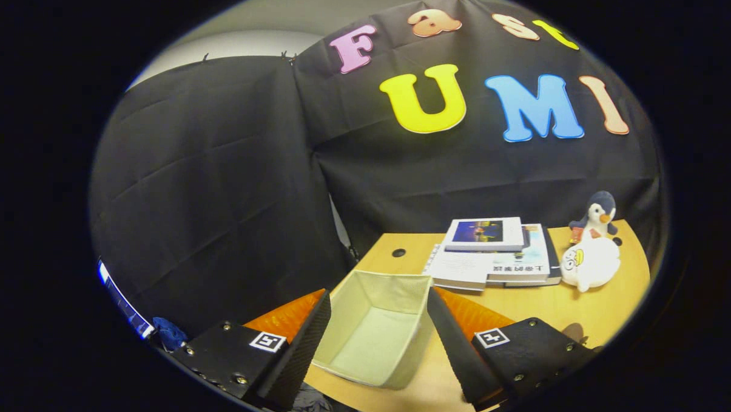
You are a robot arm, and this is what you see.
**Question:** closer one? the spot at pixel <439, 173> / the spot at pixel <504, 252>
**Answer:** The spot at pixel <504, 252> is the nearer one.

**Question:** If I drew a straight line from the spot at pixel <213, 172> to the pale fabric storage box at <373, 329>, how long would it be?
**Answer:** The distance is about 80 cm.

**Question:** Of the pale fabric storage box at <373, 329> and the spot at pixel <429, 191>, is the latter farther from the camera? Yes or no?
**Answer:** yes

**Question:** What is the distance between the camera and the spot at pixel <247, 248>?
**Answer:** The spot at pixel <247, 248> sits about 71 cm away.

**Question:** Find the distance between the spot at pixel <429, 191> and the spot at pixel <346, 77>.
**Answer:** Looks like 74 cm.

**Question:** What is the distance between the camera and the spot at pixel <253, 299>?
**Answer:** Around 69 cm.

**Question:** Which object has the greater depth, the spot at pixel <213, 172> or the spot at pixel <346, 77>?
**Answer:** The spot at pixel <346, 77>, it's more distant.

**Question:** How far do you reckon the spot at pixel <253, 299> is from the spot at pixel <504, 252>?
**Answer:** Around 96 cm, point to point.

